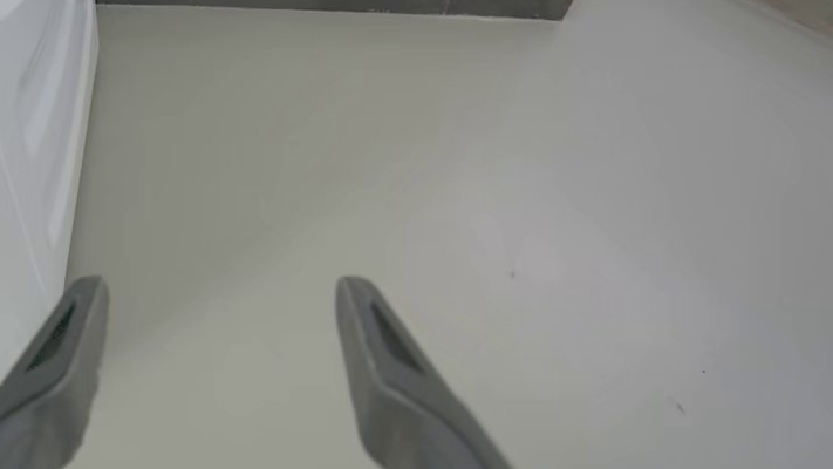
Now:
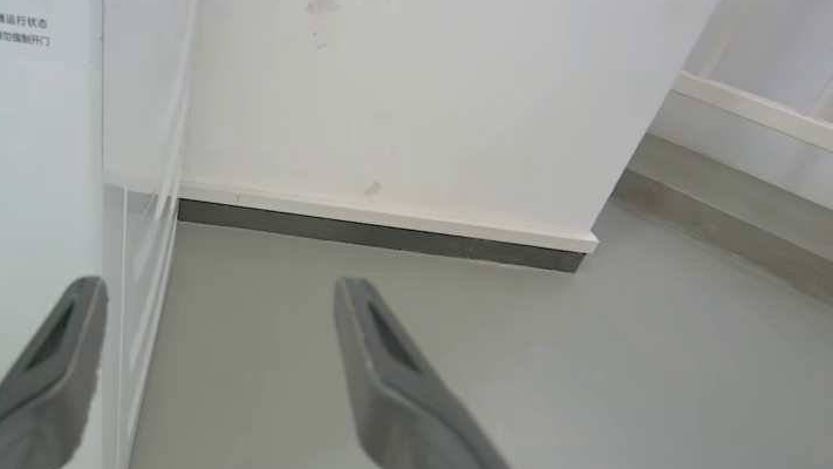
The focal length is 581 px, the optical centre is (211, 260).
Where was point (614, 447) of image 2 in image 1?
[601, 202]
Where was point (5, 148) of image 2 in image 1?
out of view
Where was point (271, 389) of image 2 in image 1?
[222, 182]
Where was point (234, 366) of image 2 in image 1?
[179, 161]
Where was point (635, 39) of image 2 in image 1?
out of view
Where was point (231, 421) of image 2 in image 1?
[179, 220]
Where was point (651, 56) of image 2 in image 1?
out of view
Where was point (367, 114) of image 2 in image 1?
out of view
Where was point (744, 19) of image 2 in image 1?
out of view
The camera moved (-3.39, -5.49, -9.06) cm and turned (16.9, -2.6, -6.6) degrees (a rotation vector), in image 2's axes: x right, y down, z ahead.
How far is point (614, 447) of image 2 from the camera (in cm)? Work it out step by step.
In image 1: (601, 202)
Lens distortion: too large to triangulate
Estimated depth ~ 68.2 cm
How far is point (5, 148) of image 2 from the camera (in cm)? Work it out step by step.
In image 1: out of view, so can't triangulate
Estimated depth ~ 25.5 cm
